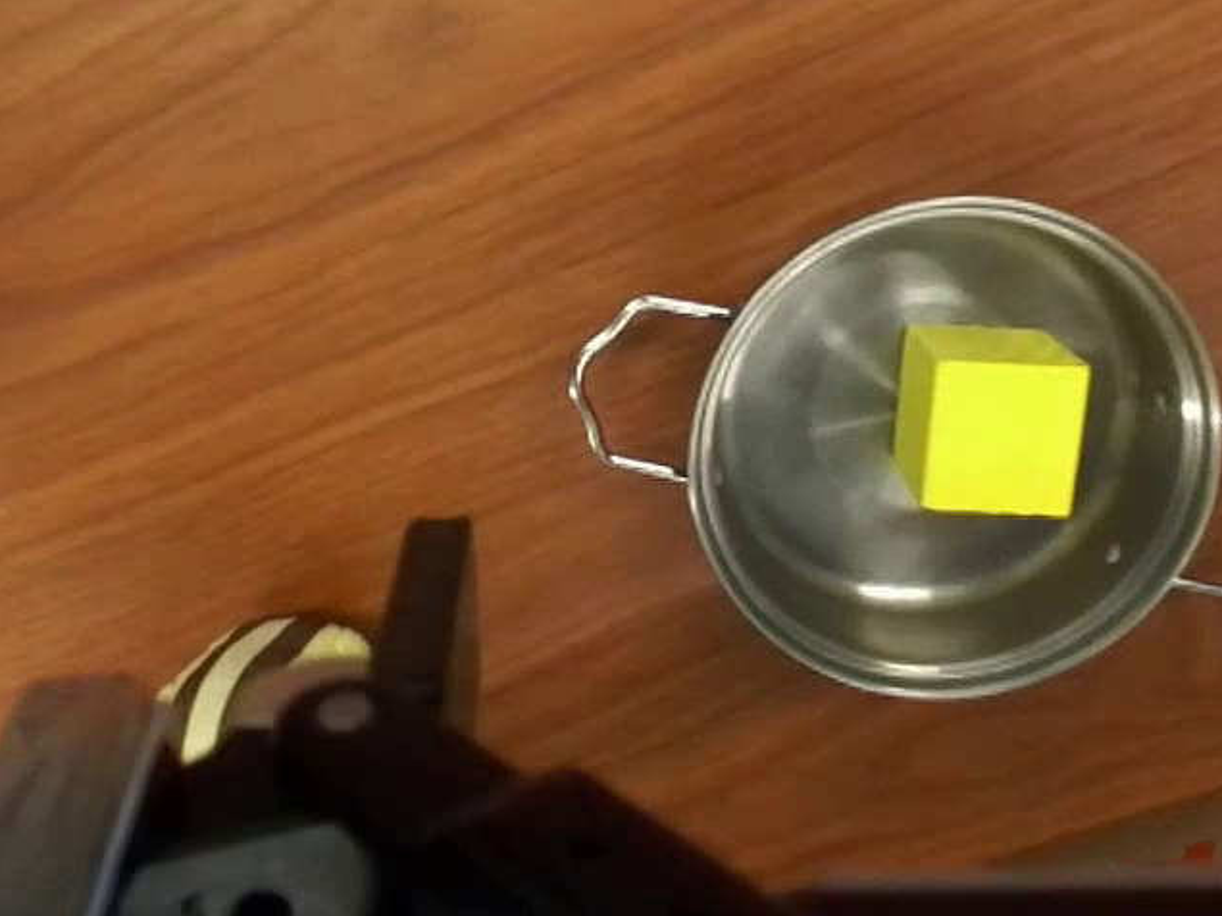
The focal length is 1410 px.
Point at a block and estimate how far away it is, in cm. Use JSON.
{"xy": [1003, 437], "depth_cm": 27.5}
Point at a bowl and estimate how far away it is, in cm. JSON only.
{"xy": [795, 489], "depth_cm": 30.7}
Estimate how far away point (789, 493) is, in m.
0.307
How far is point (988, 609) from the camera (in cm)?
30.6
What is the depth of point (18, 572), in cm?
32.2
